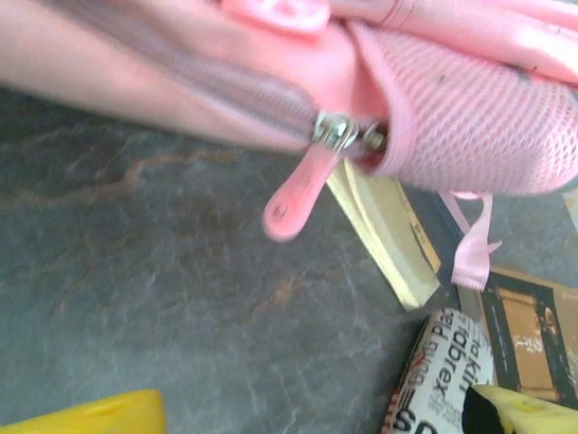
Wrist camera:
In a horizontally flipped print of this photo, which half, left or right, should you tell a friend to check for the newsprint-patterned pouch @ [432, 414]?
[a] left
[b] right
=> a
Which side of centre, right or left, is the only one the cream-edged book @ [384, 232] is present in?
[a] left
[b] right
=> b
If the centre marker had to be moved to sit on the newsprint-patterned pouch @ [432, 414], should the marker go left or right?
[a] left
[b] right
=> b
